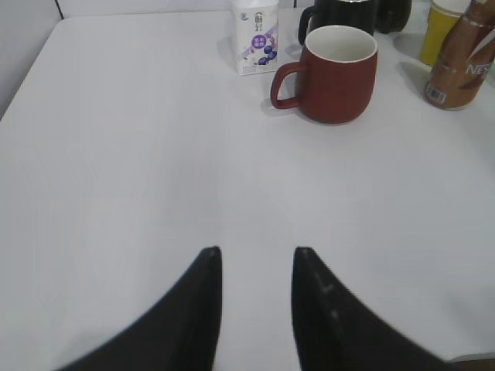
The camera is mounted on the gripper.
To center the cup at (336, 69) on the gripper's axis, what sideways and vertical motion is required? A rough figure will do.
Right: 9cm / up: 3cm
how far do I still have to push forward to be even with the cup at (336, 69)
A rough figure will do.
Around 30cm
